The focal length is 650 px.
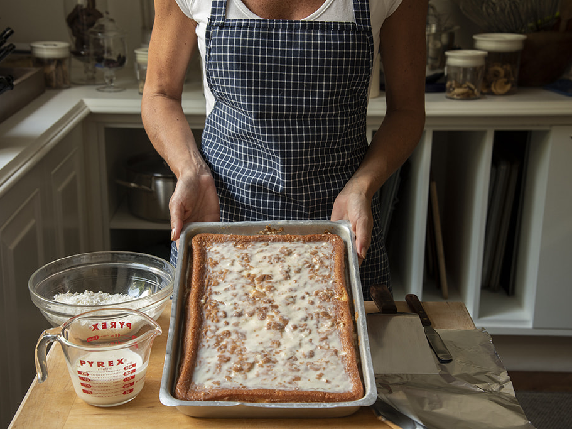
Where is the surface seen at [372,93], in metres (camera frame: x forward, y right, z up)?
(2.04, 0.27, 0.38)

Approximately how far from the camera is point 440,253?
2.21 meters

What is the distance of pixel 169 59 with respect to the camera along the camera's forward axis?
4.12 feet

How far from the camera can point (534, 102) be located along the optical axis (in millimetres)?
1946

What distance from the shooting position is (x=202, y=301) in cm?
83

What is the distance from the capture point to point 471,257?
2160 millimetres

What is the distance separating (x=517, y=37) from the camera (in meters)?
2.03

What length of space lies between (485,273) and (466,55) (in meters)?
0.79

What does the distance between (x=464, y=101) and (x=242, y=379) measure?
4.87 ft

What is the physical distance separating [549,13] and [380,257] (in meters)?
1.34

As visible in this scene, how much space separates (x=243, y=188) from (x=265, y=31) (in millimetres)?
297

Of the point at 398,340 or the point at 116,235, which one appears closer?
the point at 398,340

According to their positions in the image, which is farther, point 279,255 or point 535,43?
point 535,43

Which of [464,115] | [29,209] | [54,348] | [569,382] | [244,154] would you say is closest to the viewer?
[54,348]

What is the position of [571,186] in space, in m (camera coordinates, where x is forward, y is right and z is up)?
(2.03, 0.89, 0.09)

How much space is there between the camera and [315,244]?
0.95 m

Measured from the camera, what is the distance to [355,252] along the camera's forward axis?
0.91 m

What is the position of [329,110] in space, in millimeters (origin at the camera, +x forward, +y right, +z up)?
(1214, 81, 194)

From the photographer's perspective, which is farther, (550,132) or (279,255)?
(550,132)

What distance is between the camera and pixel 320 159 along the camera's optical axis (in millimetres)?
1239

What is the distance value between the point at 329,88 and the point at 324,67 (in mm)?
38

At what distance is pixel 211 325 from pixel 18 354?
0.90 meters

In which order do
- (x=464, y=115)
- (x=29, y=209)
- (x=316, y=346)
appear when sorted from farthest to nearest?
(x=464, y=115) > (x=29, y=209) > (x=316, y=346)
